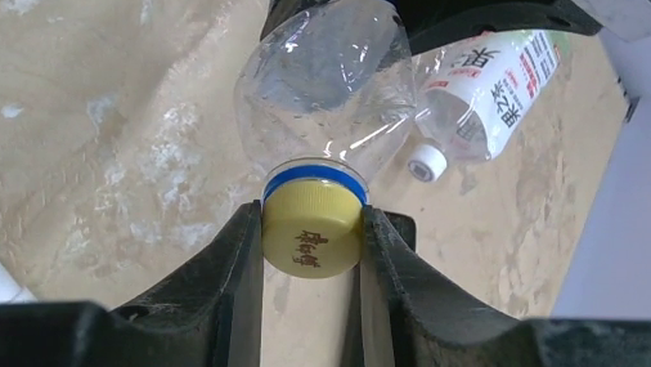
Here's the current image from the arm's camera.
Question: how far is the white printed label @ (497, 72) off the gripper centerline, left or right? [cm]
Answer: Right by 15.4 centimetres

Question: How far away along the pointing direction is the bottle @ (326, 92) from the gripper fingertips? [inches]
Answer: Approx. 1.6 inches

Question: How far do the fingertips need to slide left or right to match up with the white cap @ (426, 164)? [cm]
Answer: Right by 9.0 centimetres

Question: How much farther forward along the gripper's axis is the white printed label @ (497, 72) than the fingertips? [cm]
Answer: Approx. 25.0 centimetres

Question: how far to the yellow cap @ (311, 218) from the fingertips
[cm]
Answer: Approx. 1.6 centimetres

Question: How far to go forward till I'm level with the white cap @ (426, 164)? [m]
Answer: Approx. 0.179 metres

